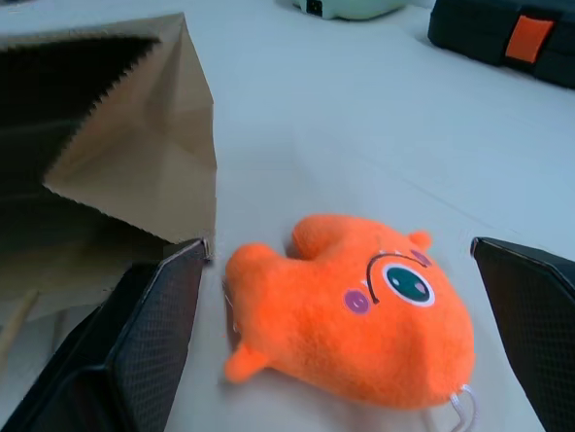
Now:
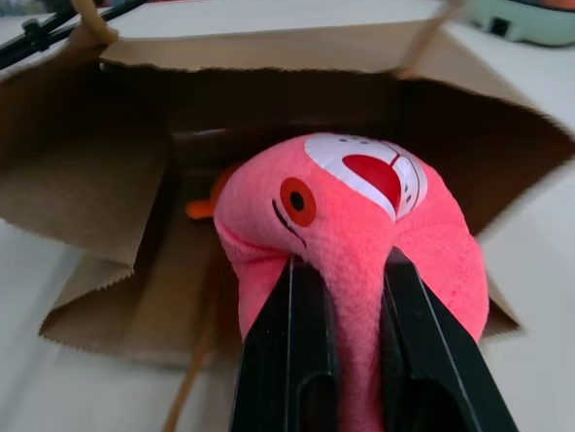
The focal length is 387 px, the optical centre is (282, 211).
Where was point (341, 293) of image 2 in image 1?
moved
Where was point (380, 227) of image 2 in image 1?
moved
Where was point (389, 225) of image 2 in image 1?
moved
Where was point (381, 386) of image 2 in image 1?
on the gripper
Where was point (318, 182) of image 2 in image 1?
moved
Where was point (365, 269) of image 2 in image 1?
moved
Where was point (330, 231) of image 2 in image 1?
moved
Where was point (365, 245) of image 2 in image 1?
moved
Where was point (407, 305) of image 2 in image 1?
on the gripper
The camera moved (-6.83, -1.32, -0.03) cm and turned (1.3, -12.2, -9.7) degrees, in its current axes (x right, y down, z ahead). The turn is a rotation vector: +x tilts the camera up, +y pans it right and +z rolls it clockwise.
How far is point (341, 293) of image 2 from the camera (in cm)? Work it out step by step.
Same point in image 1: it moved, so can't triangulate
Depth ≈ 6.7 cm
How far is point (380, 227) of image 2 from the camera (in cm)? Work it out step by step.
Same point in image 1: it moved, so can't triangulate
Depth ≈ 7.8 cm
